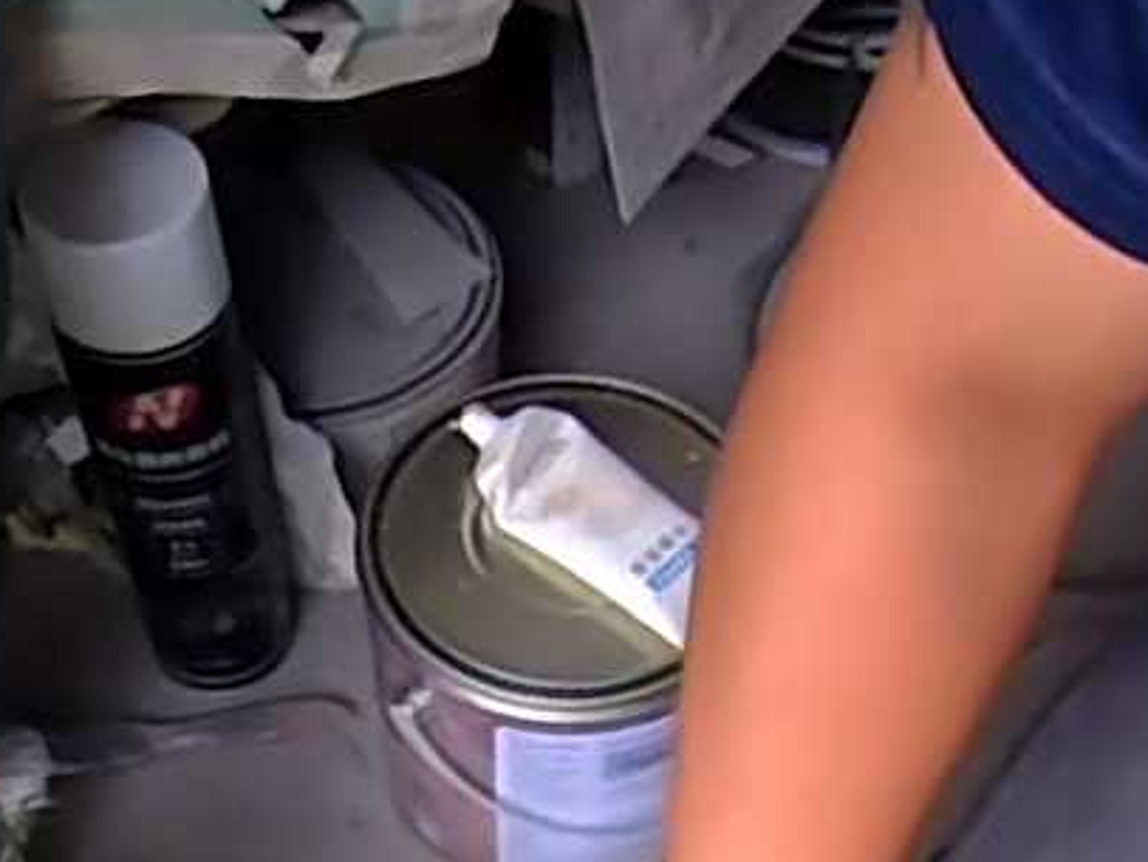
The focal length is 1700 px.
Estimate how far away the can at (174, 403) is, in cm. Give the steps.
Endpoints: (95, 121), (236, 686)
Actual size ≈ 22.6 cm
Size in the image = √((236 - 95)² + (686 - 121)²) = 582 px
Depth = focal length × actual size / size in the image = 1700 × 22.6 / 582 = 66.0 cm
